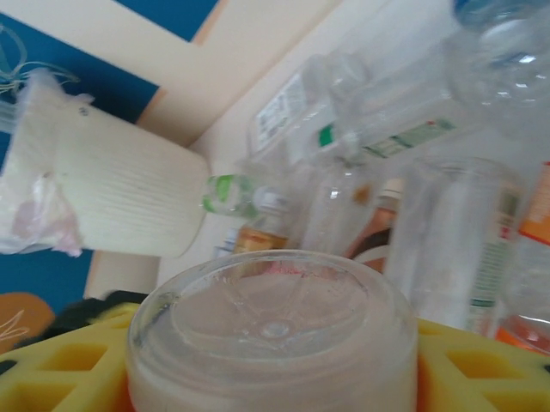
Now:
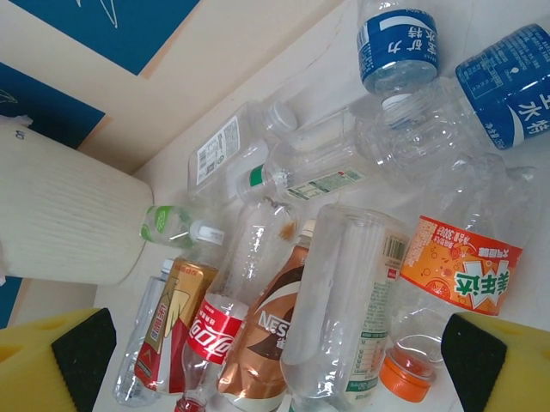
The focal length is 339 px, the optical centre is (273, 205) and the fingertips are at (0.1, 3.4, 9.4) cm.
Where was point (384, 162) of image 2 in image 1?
[492, 103]
